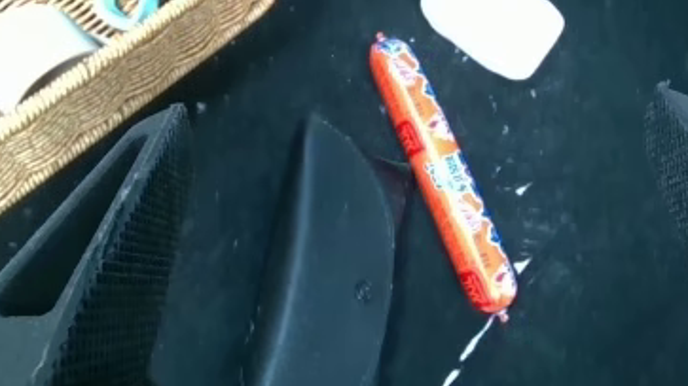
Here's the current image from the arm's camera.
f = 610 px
(1) What's the camera's distance to the spot at (218, 290)?
Solution: 12.5 inches
(2) Compare the depth of the spot at (336, 59) and the spot at (21, 207). Which is farther?
Solution: the spot at (336, 59)
(3) Is the spot at (488, 123) nearer to the point the photo was taken from than the spot at (285, 182)?
Solution: nope
(4) Based on this photo, what's the distance between the spot at (480, 296) and the spot at (218, 290)?
Solution: 5.3 inches
